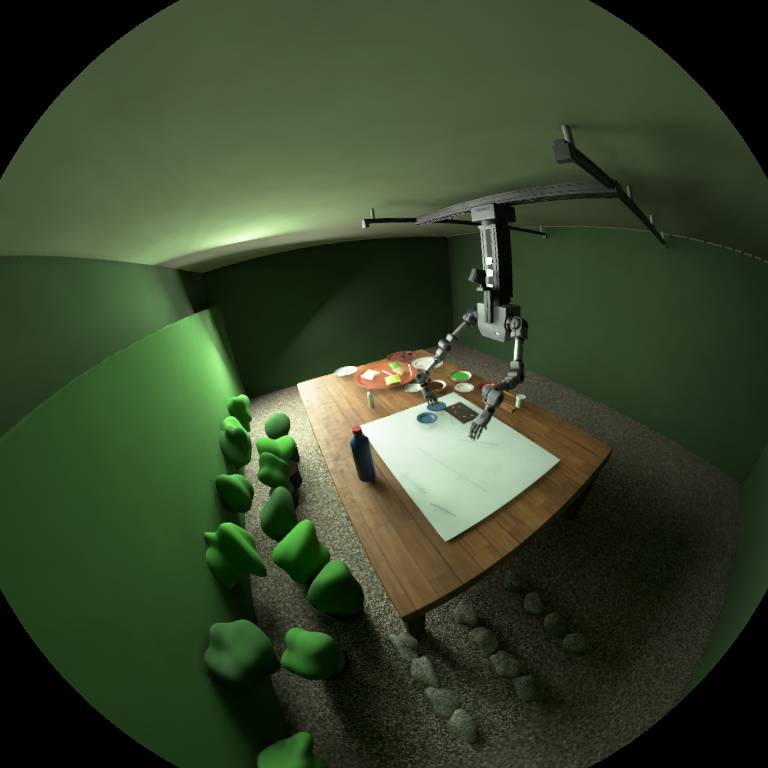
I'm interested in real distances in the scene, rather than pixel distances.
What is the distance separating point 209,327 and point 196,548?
2633 millimetres

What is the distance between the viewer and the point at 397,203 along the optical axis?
1.839 metres

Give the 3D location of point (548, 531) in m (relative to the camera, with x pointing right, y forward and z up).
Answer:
(1.288, 1.543, -1.155)

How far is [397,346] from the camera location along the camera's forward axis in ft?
17.397

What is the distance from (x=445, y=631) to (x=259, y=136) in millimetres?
2503

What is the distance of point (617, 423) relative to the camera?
240.8 cm

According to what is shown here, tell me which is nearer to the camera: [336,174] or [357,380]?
[336,174]

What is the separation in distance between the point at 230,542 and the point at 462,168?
2485mm

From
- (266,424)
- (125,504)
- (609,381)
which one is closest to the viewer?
(125,504)

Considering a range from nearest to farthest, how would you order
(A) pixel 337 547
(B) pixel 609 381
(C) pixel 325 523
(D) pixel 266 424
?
(A) pixel 337 547 → (C) pixel 325 523 → (D) pixel 266 424 → (B) pixel 609 381

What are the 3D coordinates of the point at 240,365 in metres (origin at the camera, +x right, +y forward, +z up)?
(-2.512, 4.116, 0.324)

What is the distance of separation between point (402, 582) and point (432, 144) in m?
1.848

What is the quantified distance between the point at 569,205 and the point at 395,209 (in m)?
1.607

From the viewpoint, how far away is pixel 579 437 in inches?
57.60

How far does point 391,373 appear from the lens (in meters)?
2.823

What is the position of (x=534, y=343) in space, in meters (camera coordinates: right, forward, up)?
(2.492, 3.820, 0.671)

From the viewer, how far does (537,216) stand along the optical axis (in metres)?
2.190

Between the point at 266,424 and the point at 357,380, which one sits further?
the point at 357,380

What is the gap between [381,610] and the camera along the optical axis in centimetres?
125.4

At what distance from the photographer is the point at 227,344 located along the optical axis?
3.626m

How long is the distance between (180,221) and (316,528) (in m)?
2.420

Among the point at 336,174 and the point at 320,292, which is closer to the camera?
the point at 336,174

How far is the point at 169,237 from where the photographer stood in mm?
1124
